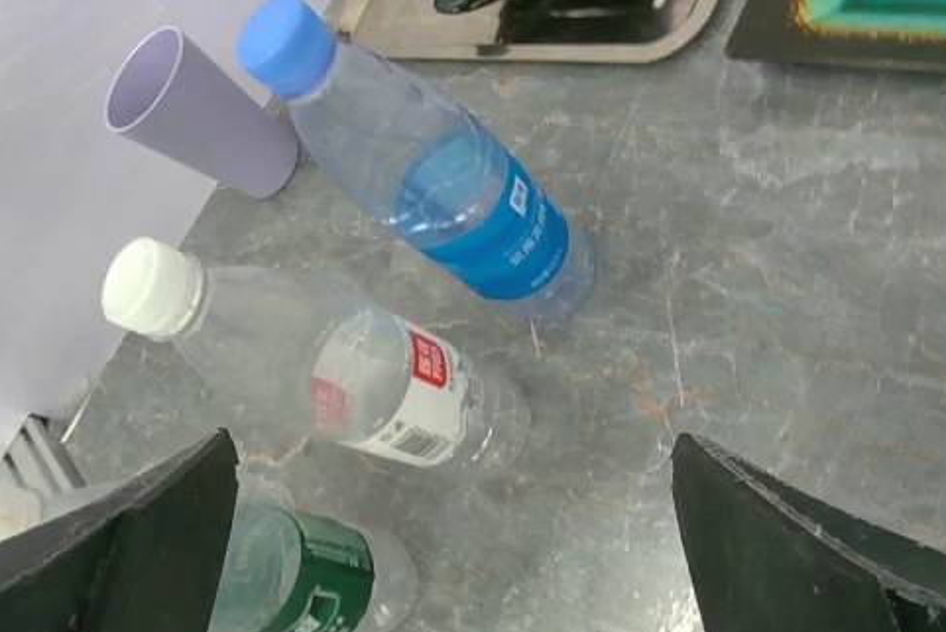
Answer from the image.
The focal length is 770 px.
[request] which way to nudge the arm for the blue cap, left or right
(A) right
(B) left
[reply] B
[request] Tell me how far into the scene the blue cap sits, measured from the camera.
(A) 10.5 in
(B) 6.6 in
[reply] A
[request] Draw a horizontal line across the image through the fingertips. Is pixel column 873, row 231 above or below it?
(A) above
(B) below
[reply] A
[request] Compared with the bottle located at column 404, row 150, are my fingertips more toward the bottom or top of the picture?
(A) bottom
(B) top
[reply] A
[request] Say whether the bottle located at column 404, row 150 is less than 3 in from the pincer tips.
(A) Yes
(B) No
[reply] B
